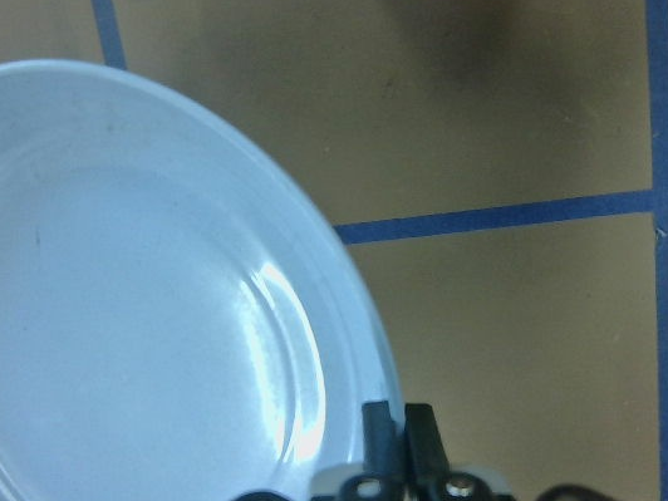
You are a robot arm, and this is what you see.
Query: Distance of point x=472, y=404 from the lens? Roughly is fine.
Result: 29 cm
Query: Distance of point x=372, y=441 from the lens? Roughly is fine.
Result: 14 cm
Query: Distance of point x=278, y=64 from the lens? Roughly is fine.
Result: 26 cm
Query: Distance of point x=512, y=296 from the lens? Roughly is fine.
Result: 27 cm
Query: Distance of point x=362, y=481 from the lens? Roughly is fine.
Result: 12 cm
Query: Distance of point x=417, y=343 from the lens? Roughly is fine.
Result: 28 cm
